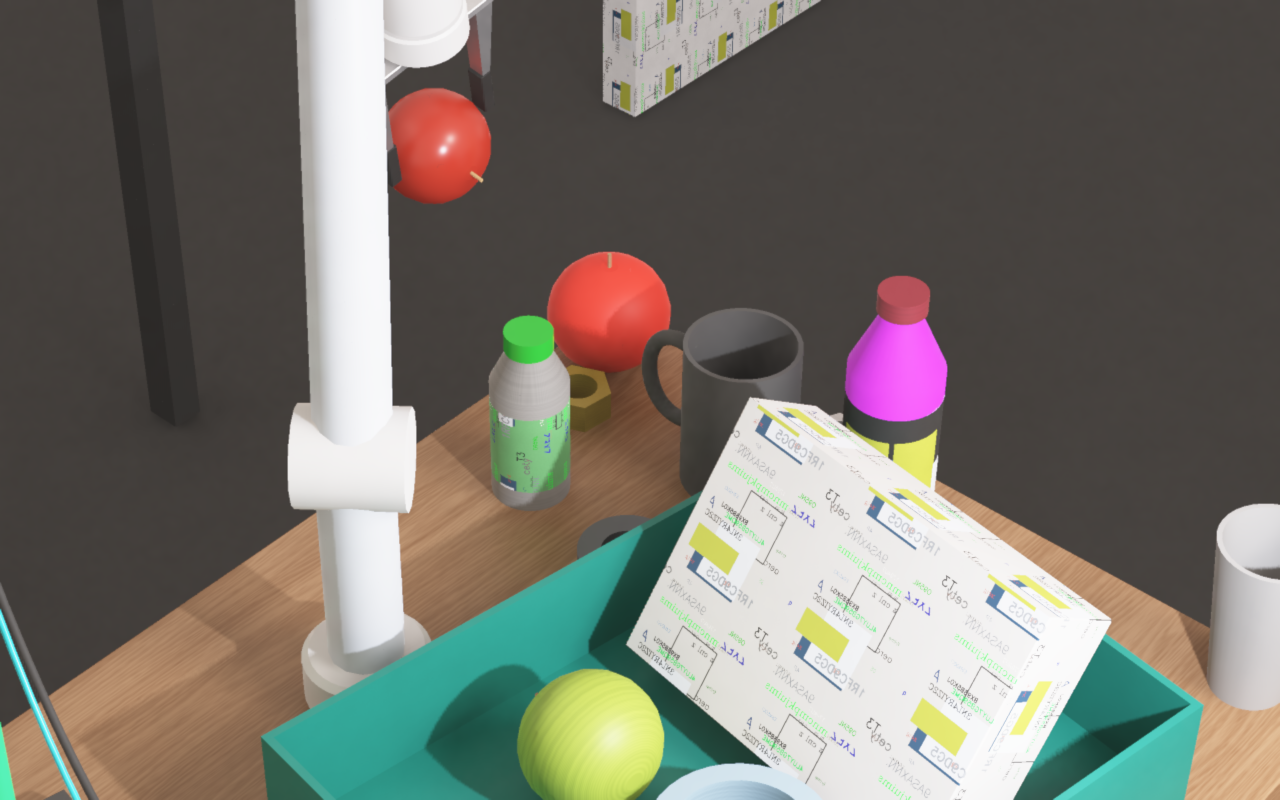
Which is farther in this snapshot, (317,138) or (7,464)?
(7,464)

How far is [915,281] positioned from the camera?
61.79 inches

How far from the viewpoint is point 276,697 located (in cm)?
155.5

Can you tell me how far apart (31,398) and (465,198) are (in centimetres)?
60.5

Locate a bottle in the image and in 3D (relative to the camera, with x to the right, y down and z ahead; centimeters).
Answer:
[529,418], at (-6.6, 1.1, 163.4)

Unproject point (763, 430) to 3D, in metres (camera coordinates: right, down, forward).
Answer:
(0.067, 0.017, 1.491)

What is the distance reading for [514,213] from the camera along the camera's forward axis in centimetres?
330.8

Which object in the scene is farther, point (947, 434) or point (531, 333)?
point (947, 434)

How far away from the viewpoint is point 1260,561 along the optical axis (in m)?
1.551

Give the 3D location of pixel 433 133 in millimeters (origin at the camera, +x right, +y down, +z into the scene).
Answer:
(-137, -177, 1815)

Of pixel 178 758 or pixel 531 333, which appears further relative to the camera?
pixel 531 333

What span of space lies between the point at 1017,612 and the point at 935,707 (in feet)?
0.227

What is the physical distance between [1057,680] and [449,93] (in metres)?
0.653

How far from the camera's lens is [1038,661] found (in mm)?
1382

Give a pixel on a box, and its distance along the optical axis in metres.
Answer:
(861, 621), 1.440 metres

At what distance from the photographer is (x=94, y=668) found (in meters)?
1.572

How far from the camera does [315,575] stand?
163.4 cm

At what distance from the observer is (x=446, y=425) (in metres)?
1.743

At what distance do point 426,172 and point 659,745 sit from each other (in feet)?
1.690
